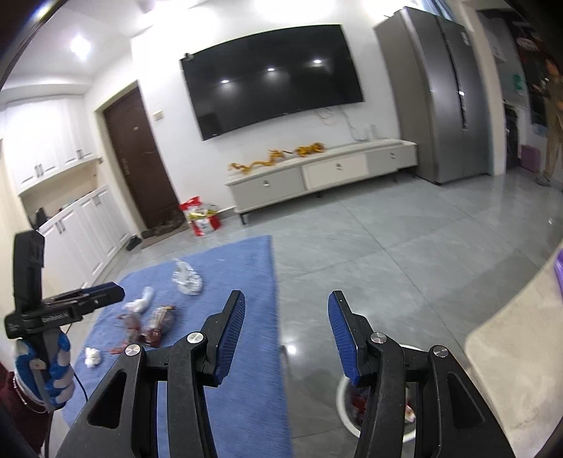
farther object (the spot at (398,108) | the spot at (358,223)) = spot at (398,108)
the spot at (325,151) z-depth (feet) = 6.0
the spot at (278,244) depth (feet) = 4.9
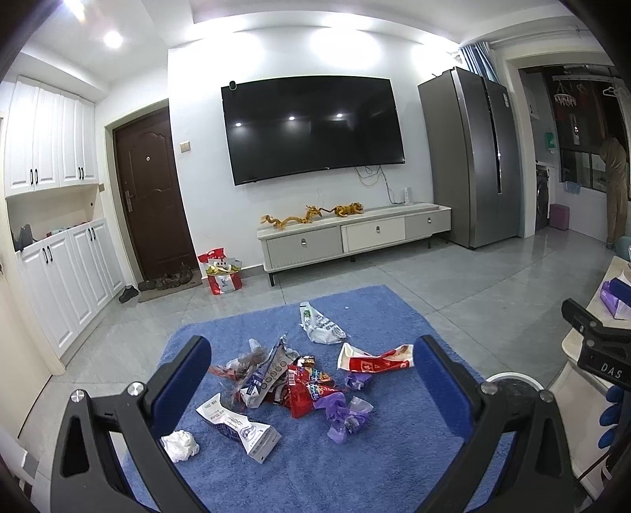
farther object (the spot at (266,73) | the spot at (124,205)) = spot at (124,205)
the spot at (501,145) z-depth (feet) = 5.3
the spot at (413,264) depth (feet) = 6.1
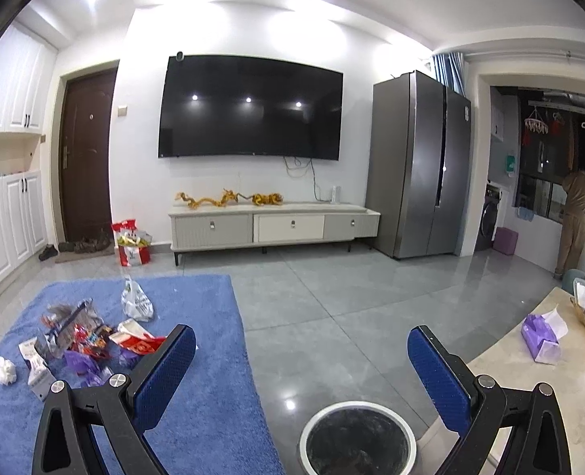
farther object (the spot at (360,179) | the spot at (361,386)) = spot at (360,179)
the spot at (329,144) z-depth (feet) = 7.0
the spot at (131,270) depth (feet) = 5.4
